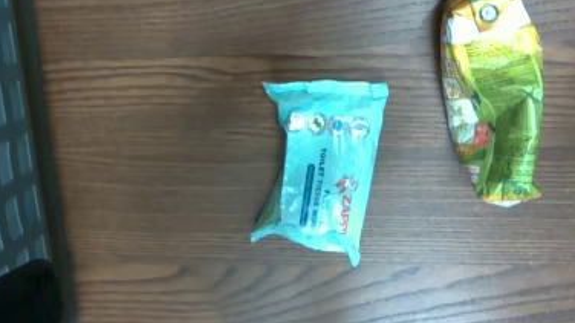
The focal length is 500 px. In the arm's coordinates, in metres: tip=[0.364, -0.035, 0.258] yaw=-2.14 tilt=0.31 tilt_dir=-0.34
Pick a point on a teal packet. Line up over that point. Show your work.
Teal packet: pixel (331, 110)
Going straight down, the gripper lands at: (338, 106)
Error right in the picture ≈ -0.005 m
Error up in the picture ≈ -0.003 m
Picture right, in the arm's axes = (cos(yaw), sin(yaw)) = (cos(-2.14), sin(-2.14)) = (-0.539, -0.842)
Picture up, in the arm's axes = (-sin(yaw), cos(yaw)) = (0.842, -0.539)
Move = error right × picture right + error up × picture up = -0.005 × (-0.539, -0.842) + (-0.003) × (0.842, -0.539) = (0.000, 0.006) m
New position = tip + move = (0.364, -0.035) + (0.000, 0.006) = (0.364, -0.029) m
Distance to move = √(0.000² + 0.006²) = 0.006 m
Lined up to begin with (within 0.02 m)? 0.006 < 0.02, so yes
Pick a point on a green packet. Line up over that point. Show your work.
Green packet: pixel (490, 37)
Going straight down, the gripper lands at: (338, 106)
Error right in the picture ≈ 0.089 m
Error up in the picture ≈ 0.049 m
Picture right, in the arm's axes = (cos(yaw), sin(yaw)) = (cos(-2.14), sin(-2.14)) = (-0.539, -0.842)
Picture up, in the arm's axes = (-sin(yaw), cos(yaw)) = (0.842, -0.539)
Move = error right × picture right + error up × picture up = 0.089 × (-0.539, -0.842) + 0.049 × (0.842, -0.539) = (-0.007, -0.101) m
New position = tip + move = (0.364, -0.035) + (-0.007, -0.101) = (0.357, -0.136) m
Distance to move = √((-0.007)² + (-0.101)²) = 0.101 m
Lined up to begin with (within 0.02 m)? 0.101 ≥ 0.02, so no
